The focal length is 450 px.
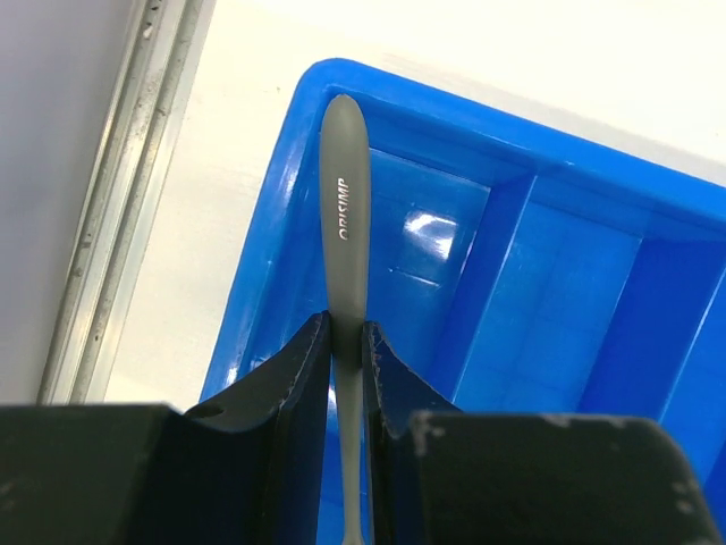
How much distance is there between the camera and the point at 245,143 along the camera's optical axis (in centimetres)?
23.1

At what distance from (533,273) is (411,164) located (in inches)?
3.31

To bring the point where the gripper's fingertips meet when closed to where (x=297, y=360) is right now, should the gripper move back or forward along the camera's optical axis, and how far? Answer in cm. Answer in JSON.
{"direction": "back", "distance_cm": 4.6}

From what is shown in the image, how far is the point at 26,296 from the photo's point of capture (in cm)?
23.9

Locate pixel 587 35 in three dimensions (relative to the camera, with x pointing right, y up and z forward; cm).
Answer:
(11.4, 12.2, 22.3)

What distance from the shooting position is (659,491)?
0.098 ft

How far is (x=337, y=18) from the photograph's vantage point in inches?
8.79

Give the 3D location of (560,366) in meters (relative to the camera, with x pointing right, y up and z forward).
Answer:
(0.106, -0.047, 0.234)

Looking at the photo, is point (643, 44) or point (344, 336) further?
point (643, 44)

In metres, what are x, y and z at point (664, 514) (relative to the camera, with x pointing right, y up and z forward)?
(0.020, -0.016, 0.029)

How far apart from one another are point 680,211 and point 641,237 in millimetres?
54

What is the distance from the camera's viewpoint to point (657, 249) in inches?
8.49

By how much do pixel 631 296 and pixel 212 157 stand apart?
0.226 m

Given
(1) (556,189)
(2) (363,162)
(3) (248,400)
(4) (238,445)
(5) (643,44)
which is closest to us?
(4) (238,445)

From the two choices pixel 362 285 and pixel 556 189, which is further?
pixel 556 189

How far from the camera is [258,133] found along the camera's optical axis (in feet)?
0.753

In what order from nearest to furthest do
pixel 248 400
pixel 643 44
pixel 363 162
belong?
pixel 248 400
pixel 363 162
pixel 643 44

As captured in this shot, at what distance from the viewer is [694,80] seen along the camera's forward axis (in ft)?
0.735

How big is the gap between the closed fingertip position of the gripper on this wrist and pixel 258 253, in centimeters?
4.7

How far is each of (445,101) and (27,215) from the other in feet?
0.703

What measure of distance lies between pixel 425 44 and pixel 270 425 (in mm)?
217

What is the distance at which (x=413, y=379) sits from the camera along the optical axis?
3.64 inches

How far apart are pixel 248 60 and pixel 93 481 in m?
0.236

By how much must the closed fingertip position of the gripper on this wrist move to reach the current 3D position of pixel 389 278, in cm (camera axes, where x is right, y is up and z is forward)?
(2.0, 1.7, 8.0)

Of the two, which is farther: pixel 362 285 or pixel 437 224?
pixel 437 224

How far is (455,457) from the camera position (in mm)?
31

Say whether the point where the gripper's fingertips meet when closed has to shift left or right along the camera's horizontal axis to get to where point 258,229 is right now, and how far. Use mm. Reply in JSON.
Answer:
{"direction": "left", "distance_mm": 34}
